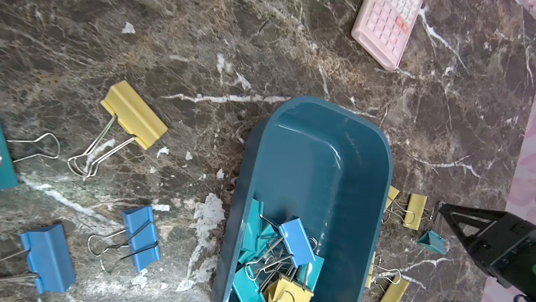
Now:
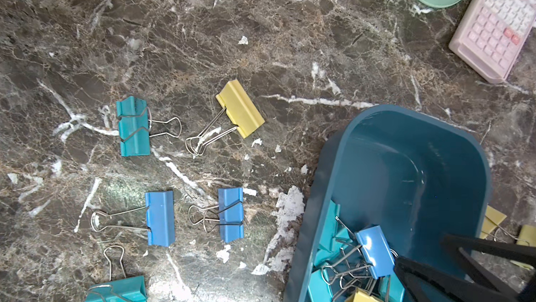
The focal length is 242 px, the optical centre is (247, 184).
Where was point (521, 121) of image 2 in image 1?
[410, 103]
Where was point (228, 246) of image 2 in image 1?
[145, 270]
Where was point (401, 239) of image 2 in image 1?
[321, 222]
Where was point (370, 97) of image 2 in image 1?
[281, 90]
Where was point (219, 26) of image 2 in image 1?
[91, 9]
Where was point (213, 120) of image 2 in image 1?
[103, 132]
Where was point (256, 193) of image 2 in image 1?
[170, 207]
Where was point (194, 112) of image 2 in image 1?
[74, 124]
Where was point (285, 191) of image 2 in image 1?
[202, 200]
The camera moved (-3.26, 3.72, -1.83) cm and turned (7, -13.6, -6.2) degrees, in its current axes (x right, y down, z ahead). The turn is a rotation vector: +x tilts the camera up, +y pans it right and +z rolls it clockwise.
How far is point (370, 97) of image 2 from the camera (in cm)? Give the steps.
Match in image 1: (281, 90)
Lens distortion: small, but non-square pixels can throw off triangulation
Depth by eye: about 28.3 cm
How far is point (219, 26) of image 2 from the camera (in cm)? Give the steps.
Match in image 1: (91, 9)
Lens distortion: small, but non-square pixels can throw off triangulation
Depth by eye: about 25.3 cm
